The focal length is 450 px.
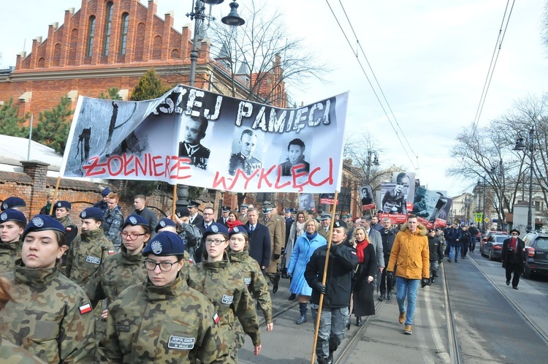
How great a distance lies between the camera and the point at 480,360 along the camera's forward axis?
6.38m

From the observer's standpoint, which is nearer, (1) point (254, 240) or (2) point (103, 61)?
(1) point (254, 240)

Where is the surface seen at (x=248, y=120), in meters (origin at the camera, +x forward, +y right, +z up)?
(6.16, -0.35, 0.84)

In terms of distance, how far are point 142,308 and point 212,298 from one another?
1.16m

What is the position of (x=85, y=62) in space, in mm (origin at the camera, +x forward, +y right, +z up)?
(34906, -14510, 9178)

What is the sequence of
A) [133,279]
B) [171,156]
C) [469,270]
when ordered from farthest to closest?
[469,270] → [171,156] → [133,279]

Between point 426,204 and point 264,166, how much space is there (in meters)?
16.7

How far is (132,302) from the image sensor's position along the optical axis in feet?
8.95

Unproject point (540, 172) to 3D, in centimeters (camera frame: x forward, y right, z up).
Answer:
(3431, 2011, 69)

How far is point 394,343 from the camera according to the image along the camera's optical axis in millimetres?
6984

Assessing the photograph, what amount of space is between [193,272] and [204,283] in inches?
6.4

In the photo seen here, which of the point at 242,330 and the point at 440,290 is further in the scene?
the point at 440,290

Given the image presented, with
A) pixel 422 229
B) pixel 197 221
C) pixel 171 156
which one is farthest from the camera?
pixel 197 221

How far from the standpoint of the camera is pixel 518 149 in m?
24.9

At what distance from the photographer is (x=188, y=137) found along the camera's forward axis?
18.9ft

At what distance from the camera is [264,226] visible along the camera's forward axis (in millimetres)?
9125

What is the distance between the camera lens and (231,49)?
21219 mm

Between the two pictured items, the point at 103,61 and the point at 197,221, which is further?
the point at 103,61

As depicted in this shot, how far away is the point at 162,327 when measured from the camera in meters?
2.64

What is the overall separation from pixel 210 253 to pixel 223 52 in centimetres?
1856

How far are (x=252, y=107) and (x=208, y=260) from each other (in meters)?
2.77

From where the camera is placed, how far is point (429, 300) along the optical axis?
11.0m

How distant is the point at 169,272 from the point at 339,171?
3.13 metres
